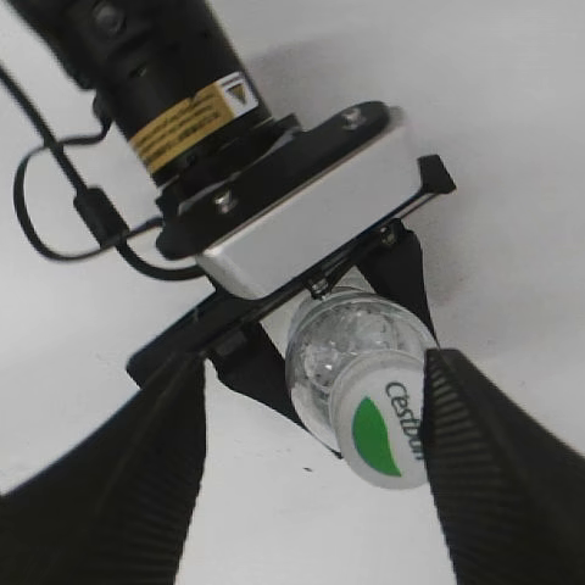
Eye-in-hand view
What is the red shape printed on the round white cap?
The shape is green, not red.

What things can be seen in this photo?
A black and silver robot arm with a gripper and a cable, a capped clear bottle, two dark ribbed fingers and a pale surface.

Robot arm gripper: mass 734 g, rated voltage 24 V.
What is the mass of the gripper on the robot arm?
734 g

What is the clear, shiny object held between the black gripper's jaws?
A clear bottle

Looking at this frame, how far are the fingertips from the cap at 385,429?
3.4 cm.

